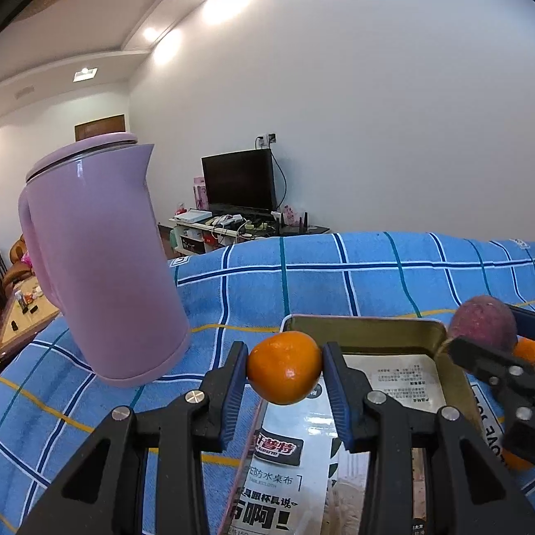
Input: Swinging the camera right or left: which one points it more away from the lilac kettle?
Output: Right
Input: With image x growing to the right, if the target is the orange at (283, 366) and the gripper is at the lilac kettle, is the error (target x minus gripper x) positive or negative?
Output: Positive
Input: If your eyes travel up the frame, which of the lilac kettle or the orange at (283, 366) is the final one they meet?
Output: The lilac kettle
